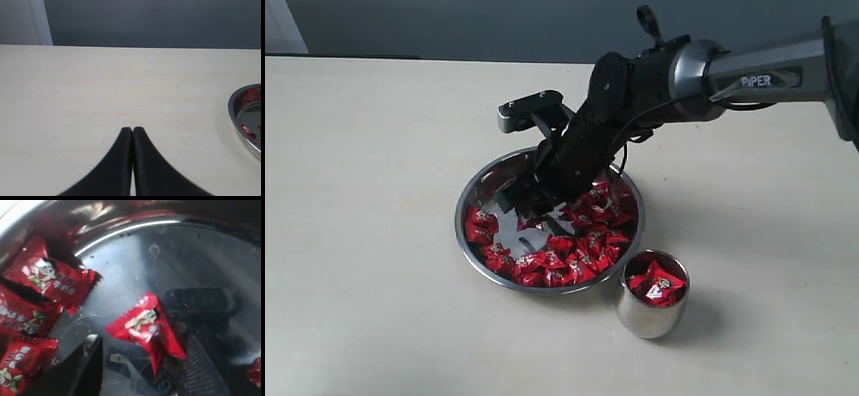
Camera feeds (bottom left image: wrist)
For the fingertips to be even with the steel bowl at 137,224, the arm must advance 4.7cm.
